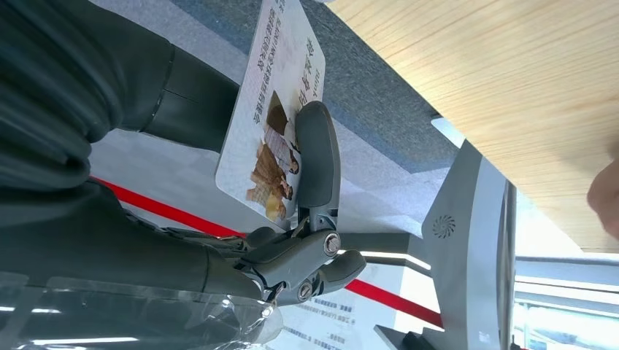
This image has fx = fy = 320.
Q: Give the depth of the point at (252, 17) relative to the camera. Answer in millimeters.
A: About 1229 millimeters.
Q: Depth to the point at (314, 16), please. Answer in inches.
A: About 44.7 inches.
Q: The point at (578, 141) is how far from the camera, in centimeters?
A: About 22.1 centimeters.
